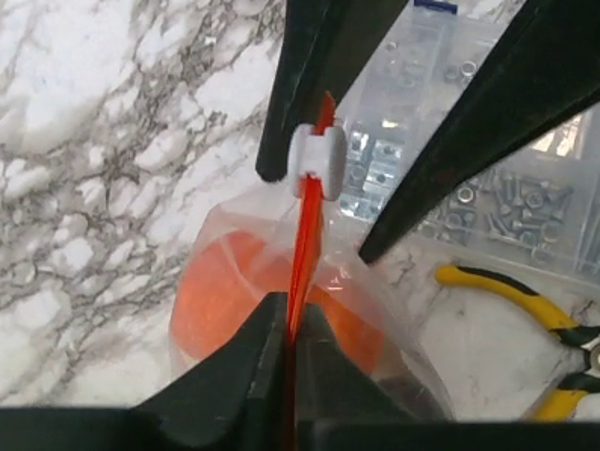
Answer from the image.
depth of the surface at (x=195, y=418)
3.0 inches from the camera.
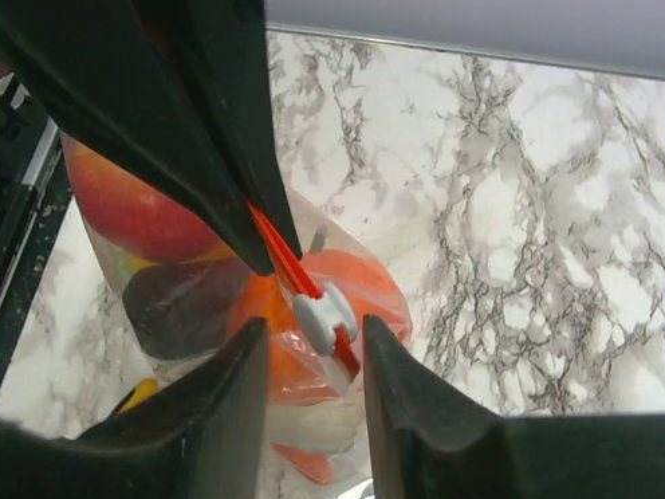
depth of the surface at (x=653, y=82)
22.0 inches from the camera.
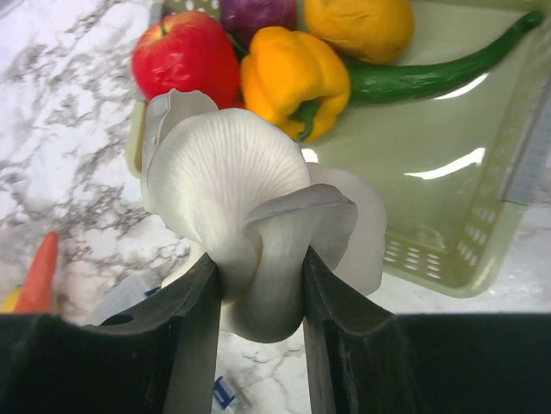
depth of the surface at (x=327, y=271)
4.3 inches from the camera.
